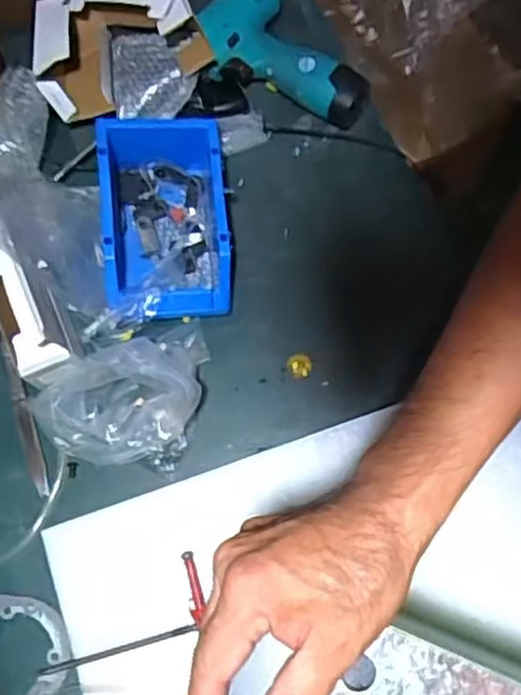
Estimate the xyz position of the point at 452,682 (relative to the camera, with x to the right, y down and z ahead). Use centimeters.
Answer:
(10.6, 18.4, 37.6)

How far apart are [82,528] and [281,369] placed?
0.781 ft

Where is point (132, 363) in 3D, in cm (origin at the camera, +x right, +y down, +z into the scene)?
(-10.9, 1.4, 61.0)

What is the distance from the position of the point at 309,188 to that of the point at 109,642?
1.558ft

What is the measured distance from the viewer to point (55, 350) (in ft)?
2.10

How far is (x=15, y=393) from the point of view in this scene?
0.70m

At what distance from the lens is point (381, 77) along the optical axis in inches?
53.82

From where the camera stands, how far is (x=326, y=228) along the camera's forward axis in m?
0.73

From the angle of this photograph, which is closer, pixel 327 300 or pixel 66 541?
pixel 66 541

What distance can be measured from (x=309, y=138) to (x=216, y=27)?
14.4 cm

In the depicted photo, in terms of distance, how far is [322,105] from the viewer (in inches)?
28.63

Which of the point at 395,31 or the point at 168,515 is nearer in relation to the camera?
the point at 168,515

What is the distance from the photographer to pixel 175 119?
2.218ft

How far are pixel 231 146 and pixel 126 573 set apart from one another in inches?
17.27

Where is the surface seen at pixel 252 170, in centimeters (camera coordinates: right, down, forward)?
(-0.8, -18.5, 74.4)

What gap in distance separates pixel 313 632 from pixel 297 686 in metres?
0.03

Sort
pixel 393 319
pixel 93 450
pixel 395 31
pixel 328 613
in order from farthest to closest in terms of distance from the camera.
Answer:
pixel 395 31
pixel 393 319
pixel 93 450
pixel 328 613

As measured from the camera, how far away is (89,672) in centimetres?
62.4

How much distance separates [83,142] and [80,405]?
288mm

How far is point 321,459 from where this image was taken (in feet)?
2.06

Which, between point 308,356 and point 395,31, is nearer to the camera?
point 308,356

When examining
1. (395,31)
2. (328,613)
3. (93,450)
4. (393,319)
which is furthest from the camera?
(395,31)

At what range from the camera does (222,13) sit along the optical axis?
73.9 cm
